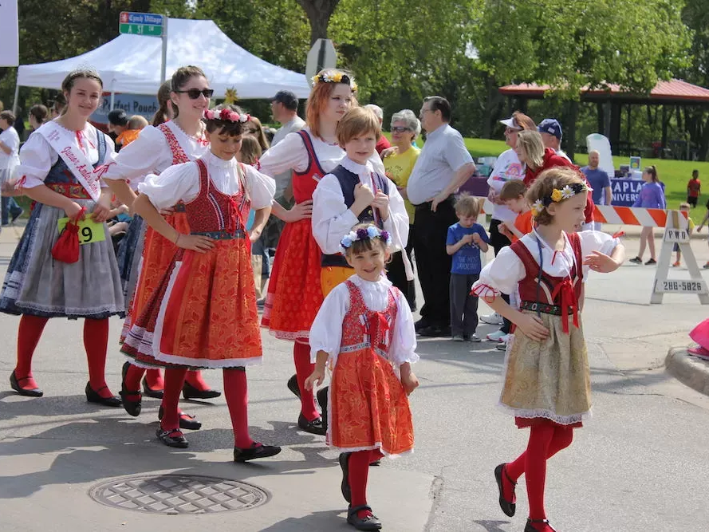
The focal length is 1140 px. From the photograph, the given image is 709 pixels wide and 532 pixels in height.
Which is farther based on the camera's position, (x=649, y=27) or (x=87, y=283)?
(x=649, y=27)

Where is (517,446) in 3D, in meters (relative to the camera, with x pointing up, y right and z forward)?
(-1.02, 0.92, 6.46)

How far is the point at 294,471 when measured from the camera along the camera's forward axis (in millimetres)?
5725

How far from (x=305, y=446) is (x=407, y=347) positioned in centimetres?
138

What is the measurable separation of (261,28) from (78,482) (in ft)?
118

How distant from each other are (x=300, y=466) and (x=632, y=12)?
36.2 m

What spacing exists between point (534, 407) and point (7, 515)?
7.51 ft

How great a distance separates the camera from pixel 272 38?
4027cm

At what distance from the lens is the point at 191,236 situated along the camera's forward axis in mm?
5804

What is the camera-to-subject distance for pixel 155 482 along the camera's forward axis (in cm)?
542

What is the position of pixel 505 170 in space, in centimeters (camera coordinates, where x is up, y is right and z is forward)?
(84, 133, 1008)

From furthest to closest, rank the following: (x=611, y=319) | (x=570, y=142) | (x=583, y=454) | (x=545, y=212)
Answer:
1. (x=570, y=142)
2. (x=611, y=319)
3. (x=583, y=454)
4. (x=545, y=212)

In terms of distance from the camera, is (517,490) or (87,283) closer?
(517,490)

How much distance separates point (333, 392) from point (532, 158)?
4.36 m

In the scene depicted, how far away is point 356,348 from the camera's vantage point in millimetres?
5059

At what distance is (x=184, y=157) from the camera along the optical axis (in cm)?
630

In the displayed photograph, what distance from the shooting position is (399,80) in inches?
1629

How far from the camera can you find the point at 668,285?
12956mm

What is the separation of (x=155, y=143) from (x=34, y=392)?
1917 millimetres

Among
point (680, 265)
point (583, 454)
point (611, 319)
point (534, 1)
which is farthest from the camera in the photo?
point (534, 1)

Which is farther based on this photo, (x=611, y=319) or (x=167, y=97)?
(x=611, y=319)

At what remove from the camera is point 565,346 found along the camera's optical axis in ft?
16.3

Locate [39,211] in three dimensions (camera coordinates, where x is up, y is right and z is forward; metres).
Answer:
(0.33, -1.92, 6.96)
